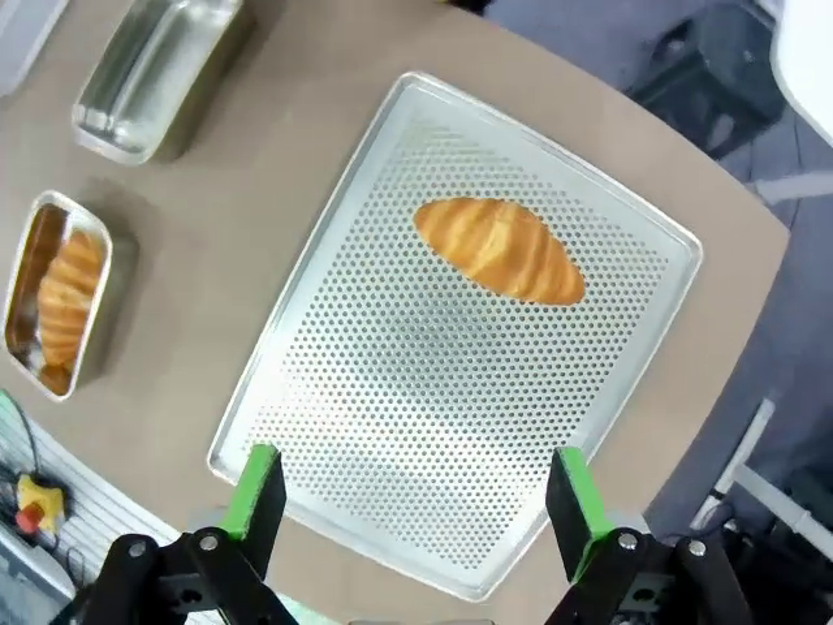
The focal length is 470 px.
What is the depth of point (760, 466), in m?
1.293
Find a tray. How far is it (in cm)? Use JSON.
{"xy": [391, 431], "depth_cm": 40.7}
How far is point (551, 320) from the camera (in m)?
0.390
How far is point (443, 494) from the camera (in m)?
0.413
